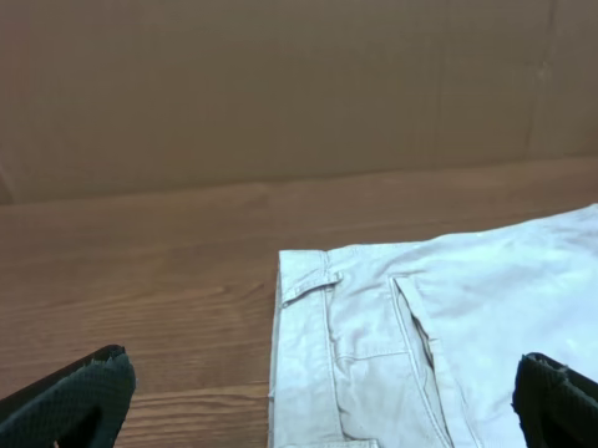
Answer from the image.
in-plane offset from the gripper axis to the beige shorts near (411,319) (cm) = right 7.0 / down 14.1
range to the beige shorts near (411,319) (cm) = 32.8
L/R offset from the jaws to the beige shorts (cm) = right 7.0
